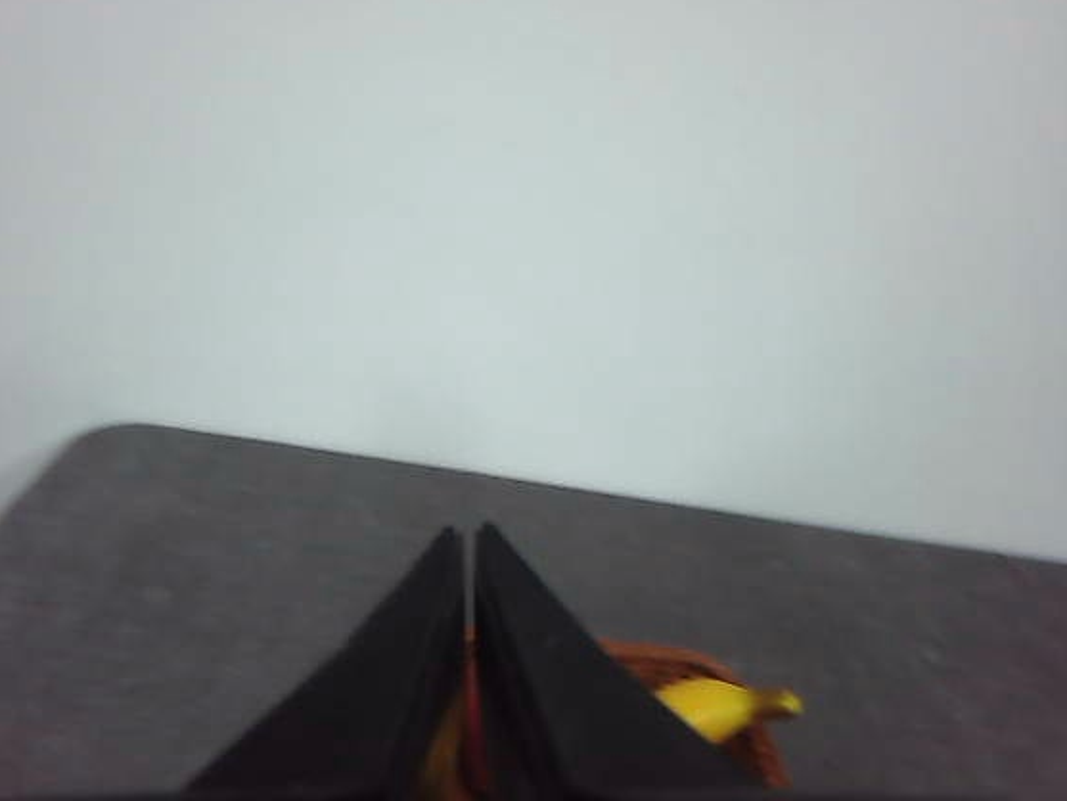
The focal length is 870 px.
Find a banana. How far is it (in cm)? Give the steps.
Position in the image: (717, 706)
Edges: (728, 683), (728, 738)
Size in pixels = 738 - 683 = 55 px
True size ≈ 2.9 cm
Distance = focal length × true size / size in pixels = 870 × 2.9 / 55 = 45.9 cm
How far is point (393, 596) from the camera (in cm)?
10.0
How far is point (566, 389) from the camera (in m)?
0.77
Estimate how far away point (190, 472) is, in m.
0.73
